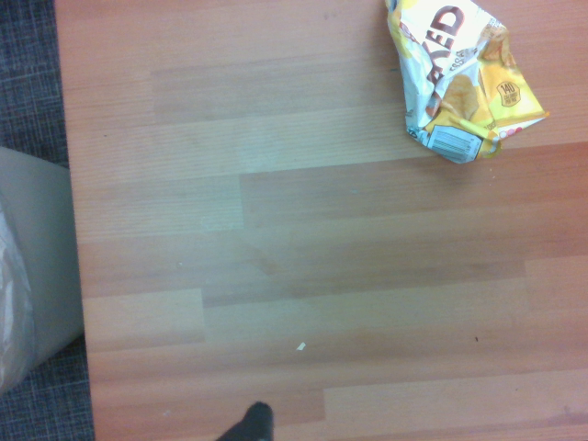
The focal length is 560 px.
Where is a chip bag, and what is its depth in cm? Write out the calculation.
Location: (470, 98)
Edge pixels: (403, 85), (517, 65)
Span in pixels = √((517 − 403)² + (85 − 65)²) = 116 px
Physical span ≈ 8.9 cm
Distance from the camera = focal length × physical span ÷ span in pixels = 560 × 8.9 ÷ 116 = 43.0 cm
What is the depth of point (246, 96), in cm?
46.8
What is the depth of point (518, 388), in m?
0.462
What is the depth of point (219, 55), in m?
0.469
